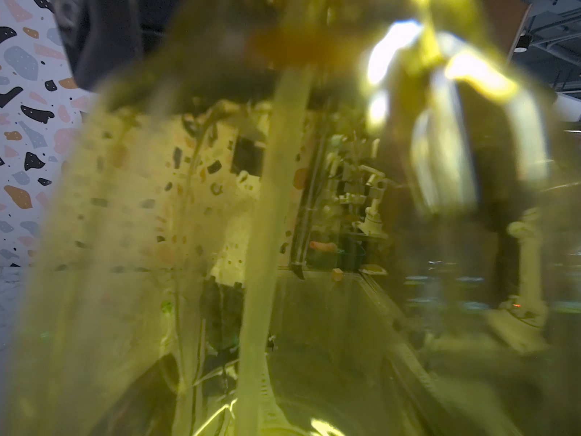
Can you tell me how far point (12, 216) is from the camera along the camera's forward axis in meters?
0.58

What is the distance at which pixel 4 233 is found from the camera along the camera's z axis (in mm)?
583

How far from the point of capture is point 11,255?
603 mm

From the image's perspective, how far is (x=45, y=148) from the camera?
55.9 centimetres

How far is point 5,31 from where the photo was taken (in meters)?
0.49

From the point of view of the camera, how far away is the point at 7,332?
41.9cm

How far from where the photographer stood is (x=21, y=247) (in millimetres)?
603

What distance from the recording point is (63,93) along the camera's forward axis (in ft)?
1.78

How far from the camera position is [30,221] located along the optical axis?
0.59m
